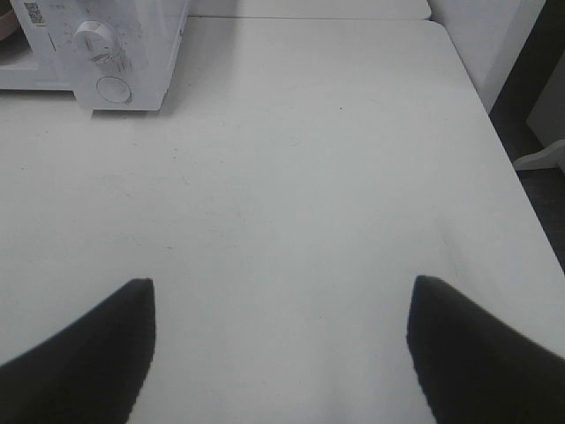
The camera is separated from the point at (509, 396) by 7.4 centimetres.
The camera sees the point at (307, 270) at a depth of 39.9 centimetres.
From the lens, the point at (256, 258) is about 40.7 centimetres away.
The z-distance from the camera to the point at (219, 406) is 32.5 centimetres.
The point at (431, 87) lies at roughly 58.6 centimetres from the camera.
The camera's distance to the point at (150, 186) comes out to 46.1 centimetres.
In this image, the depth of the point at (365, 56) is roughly 63.1 centimetres.
